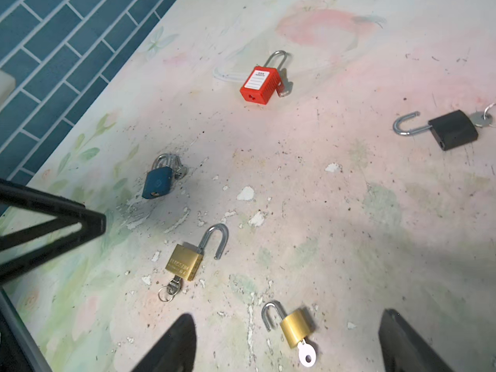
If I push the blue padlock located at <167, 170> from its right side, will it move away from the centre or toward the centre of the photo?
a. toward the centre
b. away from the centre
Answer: b
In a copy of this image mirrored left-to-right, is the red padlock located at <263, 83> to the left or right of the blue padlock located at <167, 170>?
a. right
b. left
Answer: b
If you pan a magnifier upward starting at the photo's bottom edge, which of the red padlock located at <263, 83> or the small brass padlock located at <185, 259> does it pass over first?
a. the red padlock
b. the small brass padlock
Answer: b
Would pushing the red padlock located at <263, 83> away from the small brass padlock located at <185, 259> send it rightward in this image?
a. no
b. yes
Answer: b
